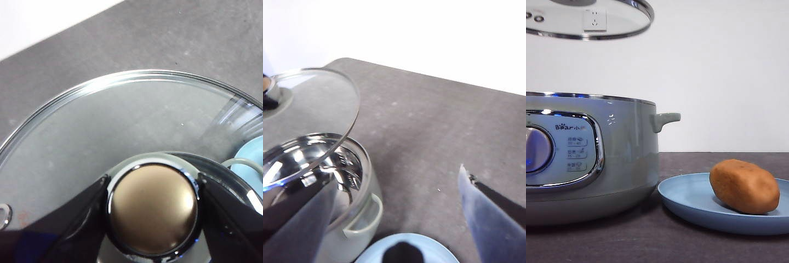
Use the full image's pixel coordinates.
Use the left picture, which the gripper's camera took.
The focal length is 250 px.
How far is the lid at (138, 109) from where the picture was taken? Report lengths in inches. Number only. 20.0
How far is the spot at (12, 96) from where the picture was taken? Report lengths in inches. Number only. 23.5
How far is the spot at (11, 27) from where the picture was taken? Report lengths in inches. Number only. 24.3
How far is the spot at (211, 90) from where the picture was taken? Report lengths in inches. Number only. 8.3
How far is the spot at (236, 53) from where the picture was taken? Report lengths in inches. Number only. 22.3
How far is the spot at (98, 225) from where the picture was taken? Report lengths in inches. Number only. 4.2
